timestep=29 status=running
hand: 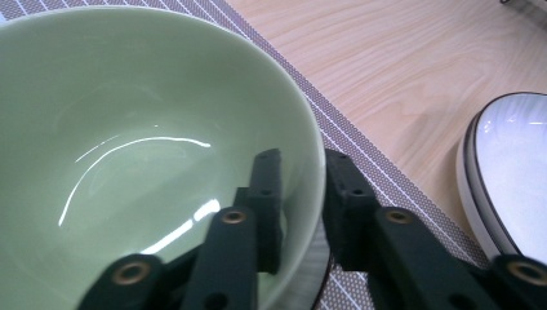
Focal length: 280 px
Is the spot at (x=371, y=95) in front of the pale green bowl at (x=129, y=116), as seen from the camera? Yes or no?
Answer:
no
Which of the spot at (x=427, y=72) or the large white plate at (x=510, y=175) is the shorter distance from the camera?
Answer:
large white plate at (x=510, y=175)
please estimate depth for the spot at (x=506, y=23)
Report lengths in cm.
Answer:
35.1
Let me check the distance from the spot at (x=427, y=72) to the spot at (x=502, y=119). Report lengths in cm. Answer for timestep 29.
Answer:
7.9
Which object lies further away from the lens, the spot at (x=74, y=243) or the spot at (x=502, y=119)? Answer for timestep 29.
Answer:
spot at (x=502, y=119)
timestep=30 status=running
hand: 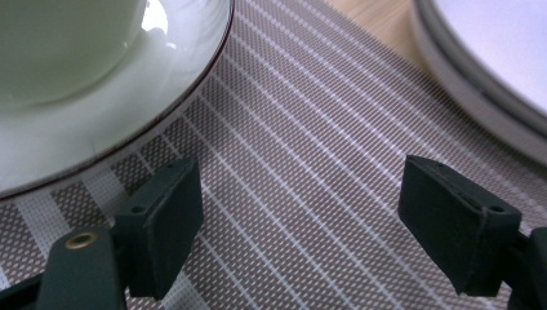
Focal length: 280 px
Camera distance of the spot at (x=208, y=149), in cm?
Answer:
12.4
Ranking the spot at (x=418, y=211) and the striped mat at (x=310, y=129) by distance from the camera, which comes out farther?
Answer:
striped mat at (x=310, y=129)
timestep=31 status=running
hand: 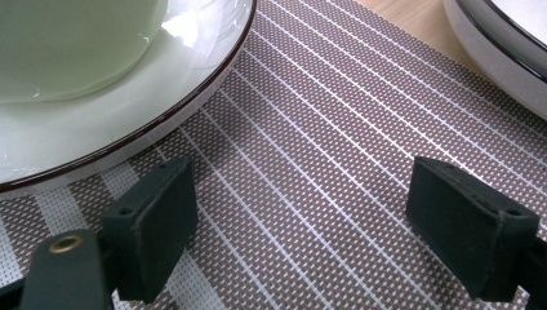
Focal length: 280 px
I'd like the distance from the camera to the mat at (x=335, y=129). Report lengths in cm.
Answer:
12.1
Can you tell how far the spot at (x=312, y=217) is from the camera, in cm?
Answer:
10.2
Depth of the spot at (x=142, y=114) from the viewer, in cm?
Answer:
11.7
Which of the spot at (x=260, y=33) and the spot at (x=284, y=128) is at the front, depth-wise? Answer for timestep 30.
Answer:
spot at (x=284, y=128)
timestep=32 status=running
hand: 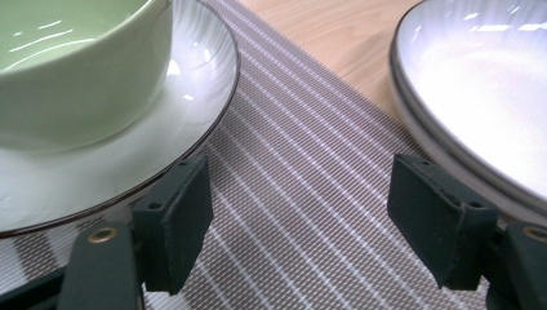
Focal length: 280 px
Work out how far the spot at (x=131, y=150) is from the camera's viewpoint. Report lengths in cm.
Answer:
14.4
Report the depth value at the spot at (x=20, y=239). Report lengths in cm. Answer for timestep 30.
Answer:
10.3
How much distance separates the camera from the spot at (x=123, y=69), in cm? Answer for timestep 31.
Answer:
11.0
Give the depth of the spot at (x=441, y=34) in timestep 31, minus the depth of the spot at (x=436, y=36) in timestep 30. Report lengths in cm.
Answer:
3.6
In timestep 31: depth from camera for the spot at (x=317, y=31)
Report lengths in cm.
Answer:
15.3
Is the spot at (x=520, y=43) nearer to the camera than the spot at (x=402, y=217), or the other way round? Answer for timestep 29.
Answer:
spot at (x=402, y=217)
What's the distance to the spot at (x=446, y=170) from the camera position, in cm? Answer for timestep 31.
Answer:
7.8
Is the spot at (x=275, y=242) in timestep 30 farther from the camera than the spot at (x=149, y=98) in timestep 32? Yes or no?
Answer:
no
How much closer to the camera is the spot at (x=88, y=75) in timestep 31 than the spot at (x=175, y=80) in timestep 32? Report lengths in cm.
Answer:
7.3
